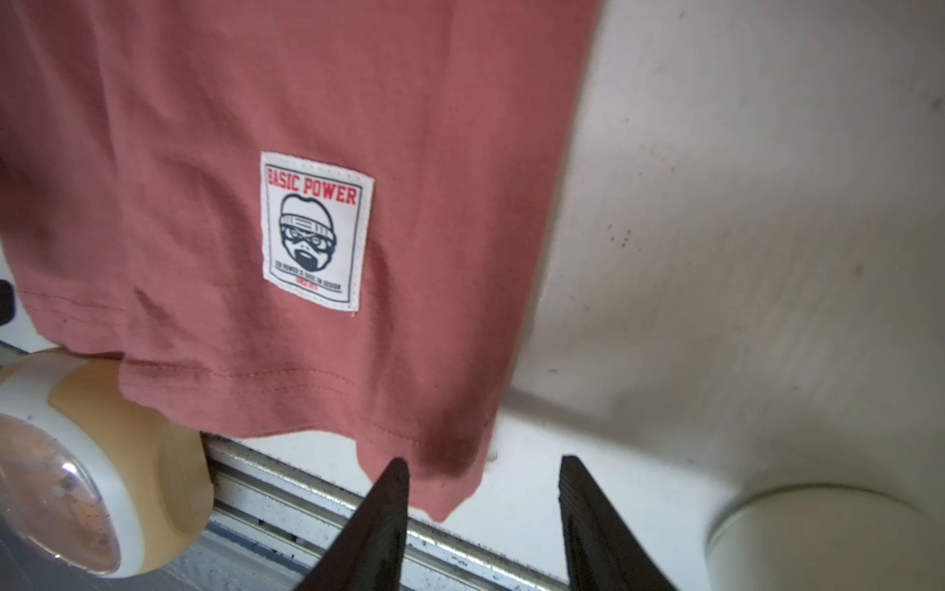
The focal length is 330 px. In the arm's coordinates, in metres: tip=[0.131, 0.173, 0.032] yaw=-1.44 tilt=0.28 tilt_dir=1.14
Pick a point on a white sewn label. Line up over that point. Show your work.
White sewn label: at (316, 198)
Where the gripper would land: (493, 423)
Offset right in the picture ≈ -0.056 m
Offset up in the picture ≈ 0.071 m
Picture right, in the arm's axes = (cos(yaw), sin(yaw)) = (cos(-1.44), sin(-1.44)) = (0.130, -0.991)
Picture up, in the arm's axes = (-sin(yaw), cos(yaw)) = (0.991, 0.130)
Move = offset right × picture right + offset up × picture up = -0.056 × (0.130, -0.991) + 0.071 × (0.991, 0.130) = (0.063, 0.065) m
New position = tip + move = (0.131, 0.173) + (0.063, 0.065) = (0.194, 0.238) m
Length of the move = √(0.063² + 0.065²) = 0.091 m
Lined up before moving (within 0.02 m)? 0.091 ≥ 0.02, so no
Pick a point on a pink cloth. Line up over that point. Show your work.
Pink cloth: at (149, 95)
Where the gripper would land: (493, 423)
Offset right in the picture ≈ -0.105 m
Offset up in the picture ≈ 0.098 m
Picture right, in the arm's axes = (cos(yaw), sin(yaw)) = (cos(-1.44), sin(-1.44)) = (0.130, -0.991)
Picture up, in the arm's axes = (-sin(yaw), cos(yaw)) = (0.991, 0.130)
Move = offset right × picture right + offset up × picture up = -0.105 × (0.130, -0.991) + 0.098 × (0.991, 0.130) = (0.083, 0.117) m
New position = tip + move = (0.131, 0.173) + (0.083, 0.117) = (0.214, 0.290) m
Length of the move = √(0.083² + 0.117²) = 0.143 m
Lined up before moving (within 0.02 m)? 0.143 ≥ 0.02, so no
